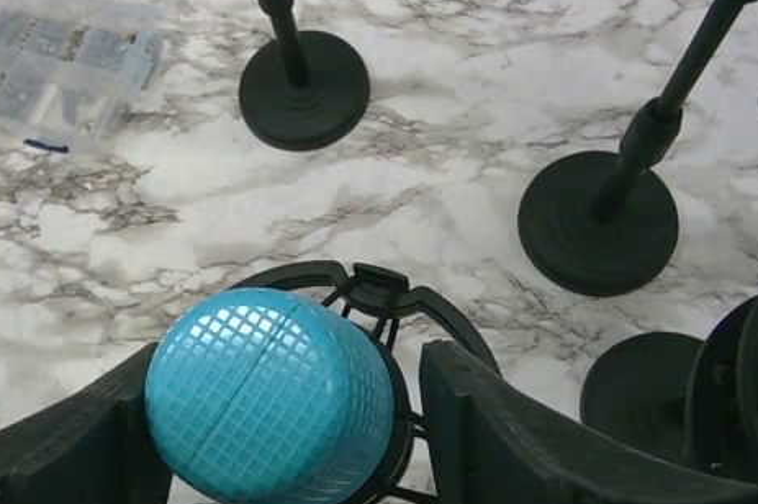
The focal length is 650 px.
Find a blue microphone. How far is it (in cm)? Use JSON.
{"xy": [270, 401], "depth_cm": 10.6}
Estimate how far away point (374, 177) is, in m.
0.508
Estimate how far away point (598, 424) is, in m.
0.413
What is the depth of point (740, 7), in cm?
24.9
